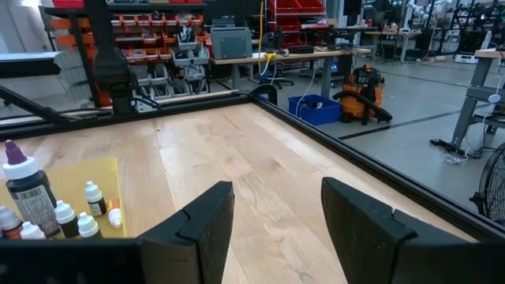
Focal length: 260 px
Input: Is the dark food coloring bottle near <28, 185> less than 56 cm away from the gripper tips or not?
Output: yes
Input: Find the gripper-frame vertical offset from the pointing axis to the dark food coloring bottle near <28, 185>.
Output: 8.1 cm down
